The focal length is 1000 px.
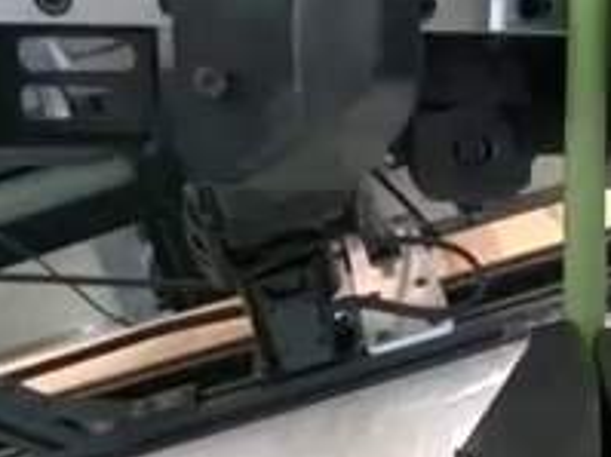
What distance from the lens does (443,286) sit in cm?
61.1

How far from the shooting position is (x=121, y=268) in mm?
946

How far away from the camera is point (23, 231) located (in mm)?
914

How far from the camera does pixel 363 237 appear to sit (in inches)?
23.89

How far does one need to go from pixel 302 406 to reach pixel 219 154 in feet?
1.365

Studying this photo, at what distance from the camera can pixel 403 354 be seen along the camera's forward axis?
1.866 ft

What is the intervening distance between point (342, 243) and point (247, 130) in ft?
1.367

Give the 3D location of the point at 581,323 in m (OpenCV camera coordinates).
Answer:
(0.029, 0.010, 0.102)

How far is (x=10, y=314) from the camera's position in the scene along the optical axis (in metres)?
0.888

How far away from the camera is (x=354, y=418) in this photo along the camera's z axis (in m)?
0.543

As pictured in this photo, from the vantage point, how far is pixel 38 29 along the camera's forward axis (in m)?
0.180

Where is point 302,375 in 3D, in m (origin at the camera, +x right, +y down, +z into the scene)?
(0.001, 0.083, 0.571)

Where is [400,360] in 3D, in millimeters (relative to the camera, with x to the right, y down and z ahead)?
(56, 76, 569)

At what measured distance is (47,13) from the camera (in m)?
0.179
